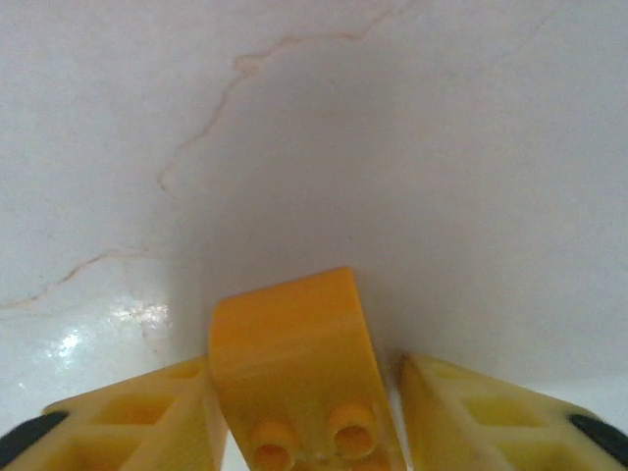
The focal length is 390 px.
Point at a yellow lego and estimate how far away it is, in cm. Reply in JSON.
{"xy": [294, 373], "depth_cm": 7.5}
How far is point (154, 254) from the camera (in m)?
0.084
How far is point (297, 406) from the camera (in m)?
0.078
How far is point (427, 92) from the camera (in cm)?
7.2
